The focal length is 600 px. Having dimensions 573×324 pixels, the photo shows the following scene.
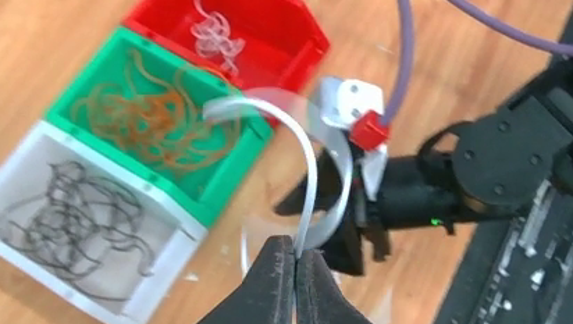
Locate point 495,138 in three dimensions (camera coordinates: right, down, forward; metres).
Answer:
(0.128, -0.014, 0.364)

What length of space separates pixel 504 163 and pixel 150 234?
36.3cm

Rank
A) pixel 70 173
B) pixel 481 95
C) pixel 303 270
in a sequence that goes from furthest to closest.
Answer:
pixel 481 95 → pixel 70 173 → pixel 303 270

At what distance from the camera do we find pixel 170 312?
1.881 ft

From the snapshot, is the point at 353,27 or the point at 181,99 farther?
the point at 353,27

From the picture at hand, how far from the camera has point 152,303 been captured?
1.775 feet

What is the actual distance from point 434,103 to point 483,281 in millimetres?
200

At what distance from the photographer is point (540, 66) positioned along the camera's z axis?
68.7 cm

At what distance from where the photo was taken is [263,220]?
60.2 centimetres

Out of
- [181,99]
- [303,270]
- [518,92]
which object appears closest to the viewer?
[303,270]

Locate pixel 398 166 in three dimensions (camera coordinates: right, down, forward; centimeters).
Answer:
(8.1, 0.3, 43.5)

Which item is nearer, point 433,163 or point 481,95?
point 433,163

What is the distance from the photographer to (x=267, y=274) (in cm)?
11.6

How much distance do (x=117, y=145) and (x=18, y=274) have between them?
0.16 metres

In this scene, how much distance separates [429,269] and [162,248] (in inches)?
10.46

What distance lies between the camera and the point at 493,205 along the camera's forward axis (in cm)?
35.7

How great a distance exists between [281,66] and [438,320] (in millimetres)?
318

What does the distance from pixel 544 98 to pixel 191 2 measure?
42.3 centimetres

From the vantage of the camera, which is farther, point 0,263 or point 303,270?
point 0,263

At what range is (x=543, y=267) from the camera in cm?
59.6

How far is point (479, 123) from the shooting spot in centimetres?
36.6

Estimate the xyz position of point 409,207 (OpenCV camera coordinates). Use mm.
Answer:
(88, 33, 424)

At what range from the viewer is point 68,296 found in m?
0.50
